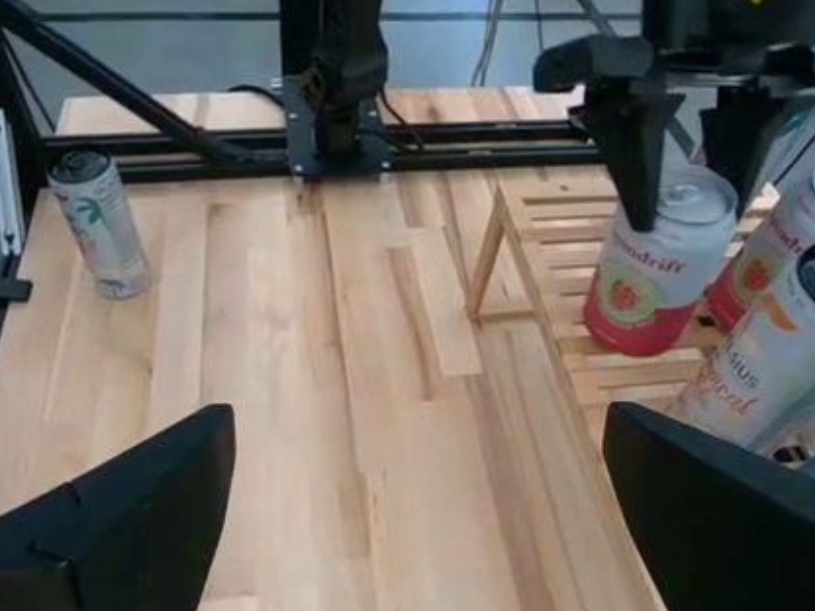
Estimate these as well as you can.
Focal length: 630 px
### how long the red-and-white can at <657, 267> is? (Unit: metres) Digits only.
0.126

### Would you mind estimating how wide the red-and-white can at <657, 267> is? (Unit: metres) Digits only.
0.061

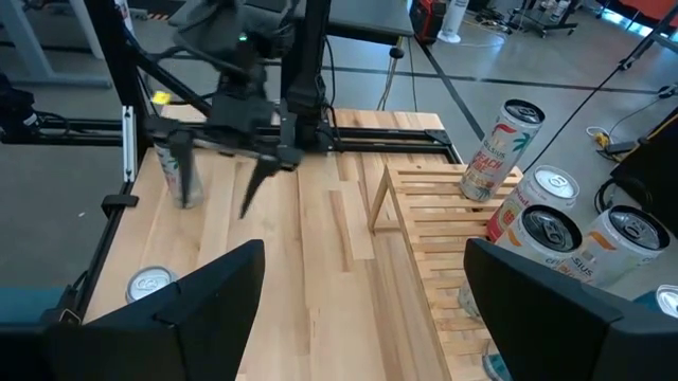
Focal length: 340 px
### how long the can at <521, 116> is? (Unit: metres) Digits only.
0.160

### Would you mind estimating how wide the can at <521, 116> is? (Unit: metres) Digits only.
0.055

